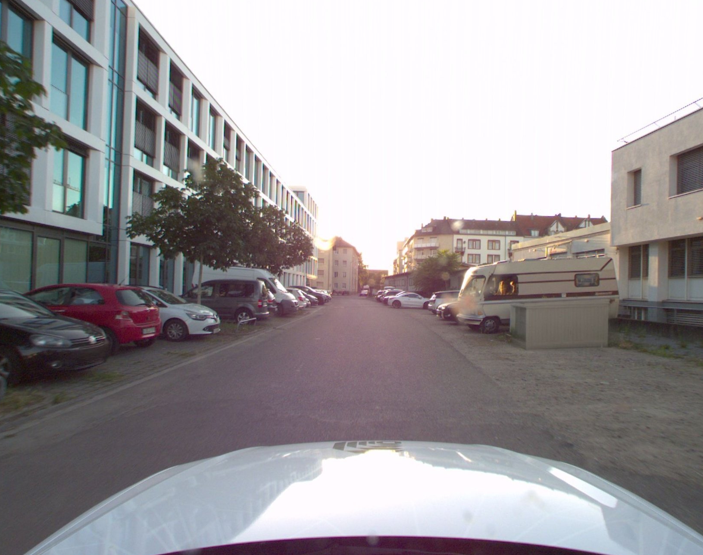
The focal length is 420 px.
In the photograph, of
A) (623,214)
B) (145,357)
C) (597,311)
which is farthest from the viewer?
(623,214)

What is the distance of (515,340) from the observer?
41.1ft

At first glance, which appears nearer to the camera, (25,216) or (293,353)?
(25,216)

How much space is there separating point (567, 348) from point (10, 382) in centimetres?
1177

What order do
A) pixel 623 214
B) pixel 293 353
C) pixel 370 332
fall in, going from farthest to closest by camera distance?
pixel 623 214, pixel 370 332, pixel 293 353

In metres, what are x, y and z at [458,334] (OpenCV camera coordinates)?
(3.78, 1.97, 14.59)

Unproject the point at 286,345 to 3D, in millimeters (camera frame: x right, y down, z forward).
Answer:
(-1779, 1864, 11590)

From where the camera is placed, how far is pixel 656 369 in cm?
810

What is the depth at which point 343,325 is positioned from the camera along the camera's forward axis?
17.4 meters

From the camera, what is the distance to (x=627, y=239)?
64.1ft

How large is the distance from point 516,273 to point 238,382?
36.3 feet

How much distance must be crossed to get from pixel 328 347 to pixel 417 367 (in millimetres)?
3434

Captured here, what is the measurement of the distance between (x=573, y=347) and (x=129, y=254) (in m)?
18.6

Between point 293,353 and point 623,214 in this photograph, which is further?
point 623,214

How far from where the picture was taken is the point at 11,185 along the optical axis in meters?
5.68

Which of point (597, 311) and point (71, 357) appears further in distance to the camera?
point (597, 311)

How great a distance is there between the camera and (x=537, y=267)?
14698 millimetres

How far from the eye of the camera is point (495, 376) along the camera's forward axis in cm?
741

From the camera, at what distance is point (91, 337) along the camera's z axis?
6.92 meters

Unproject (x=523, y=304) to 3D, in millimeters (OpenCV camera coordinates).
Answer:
(5930, 935, 14172)

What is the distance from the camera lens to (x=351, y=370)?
791 cm

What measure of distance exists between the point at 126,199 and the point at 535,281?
17827 millimetres

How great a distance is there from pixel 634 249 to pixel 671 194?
12.5 ft
